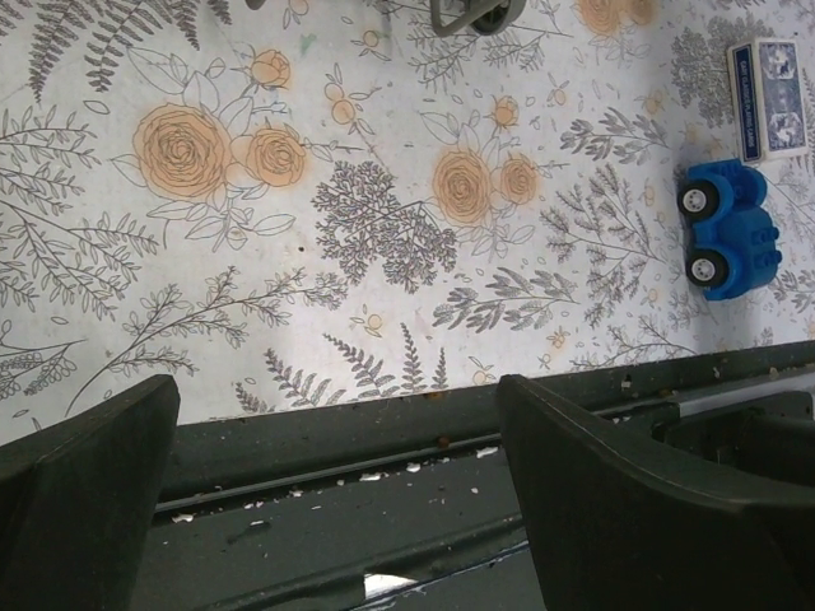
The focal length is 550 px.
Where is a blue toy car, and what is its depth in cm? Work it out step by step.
Position in the image: (732, 261)
Opposite edges: (721, 162), (738, 296)
Size in pixels = sqrt((738 - 721)^2 + (296 - 162)^2) = 135 px
Actual size: about 9.2 cm
Depth = focal length * actual size / size in pixels = 550 * 9.2 / 135 = 37.5 cm
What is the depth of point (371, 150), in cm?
26.9
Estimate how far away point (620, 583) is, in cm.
8.4
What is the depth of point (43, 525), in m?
0.083
